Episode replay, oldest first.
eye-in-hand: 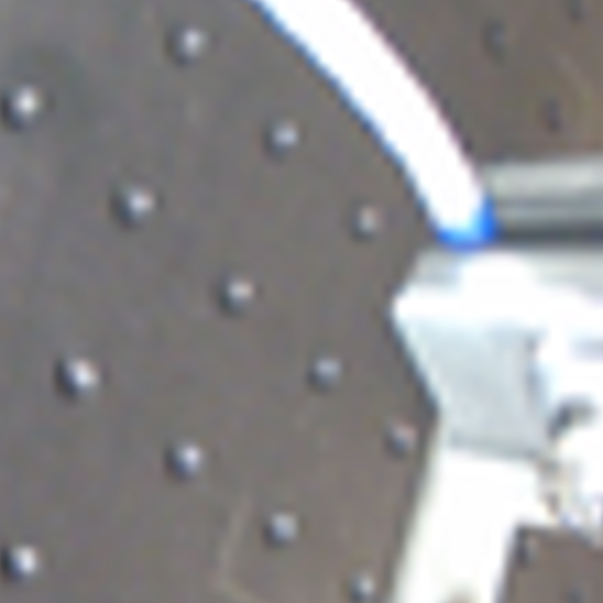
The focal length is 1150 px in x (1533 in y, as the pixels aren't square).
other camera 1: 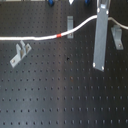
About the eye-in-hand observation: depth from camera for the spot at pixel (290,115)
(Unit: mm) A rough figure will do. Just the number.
213
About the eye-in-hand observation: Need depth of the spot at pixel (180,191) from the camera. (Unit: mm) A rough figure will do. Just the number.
196
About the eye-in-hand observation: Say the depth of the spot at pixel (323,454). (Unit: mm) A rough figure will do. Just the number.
218
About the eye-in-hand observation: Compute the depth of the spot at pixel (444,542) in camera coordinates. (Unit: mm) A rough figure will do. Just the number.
237
